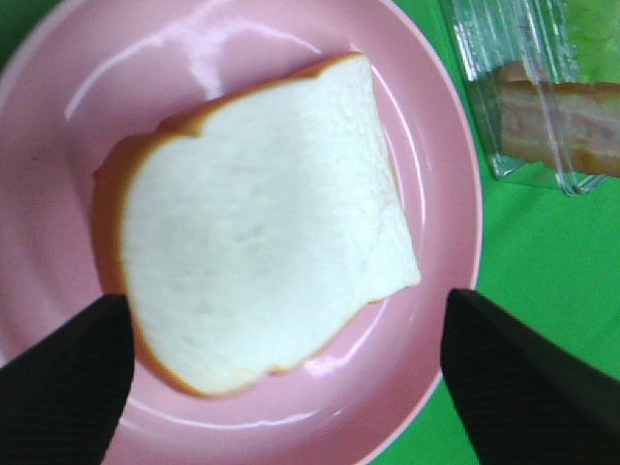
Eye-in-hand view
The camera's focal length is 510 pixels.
(1) What is the plate seen at 149,42's position relative to the fingertips, in the tool frame? In cm, please.
Solution: Left by 5 cm; up by 6 cm; forward by 9 cm
(2) By how much should the gripper move forward to bring its tips level with the bread slice seen at 251,227? In cm, please.
Solution: About 7 cm
(3) Can you confirm the jaws are lined up with the bread slice seen at 251,227 to within 3.2 cm? Answer yes or no.
Solution: Yes
